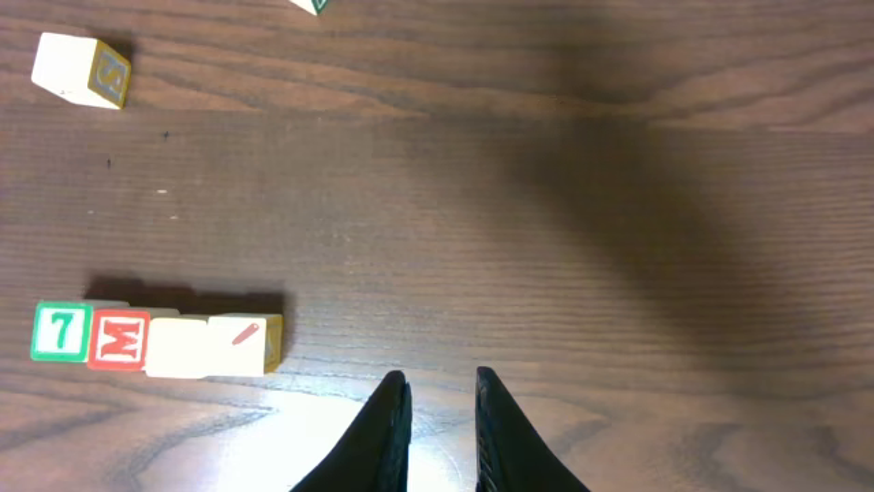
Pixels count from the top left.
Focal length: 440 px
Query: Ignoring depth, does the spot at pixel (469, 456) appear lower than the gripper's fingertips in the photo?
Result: Yes.
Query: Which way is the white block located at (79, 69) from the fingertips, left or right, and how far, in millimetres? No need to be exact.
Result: Should be 194 millimeters left.
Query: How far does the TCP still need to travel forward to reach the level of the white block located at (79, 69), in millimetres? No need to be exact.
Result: The white block located at (79, 69): 185 millimeters.
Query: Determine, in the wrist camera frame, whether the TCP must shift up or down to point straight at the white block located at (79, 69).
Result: Up from the camera's view.
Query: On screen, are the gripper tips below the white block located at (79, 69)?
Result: Yes.
